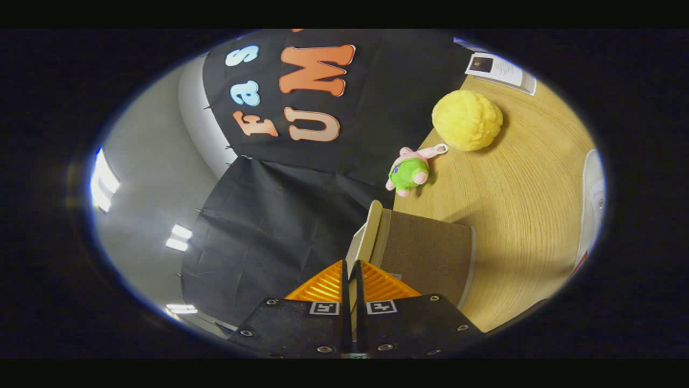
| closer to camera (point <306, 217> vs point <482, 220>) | point <482, 220> |
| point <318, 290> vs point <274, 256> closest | point <318, 290> |
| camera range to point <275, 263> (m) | 0.870 |
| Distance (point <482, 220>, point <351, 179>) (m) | 0.946 |
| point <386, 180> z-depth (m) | 1.051 |
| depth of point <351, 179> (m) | 1.129 |
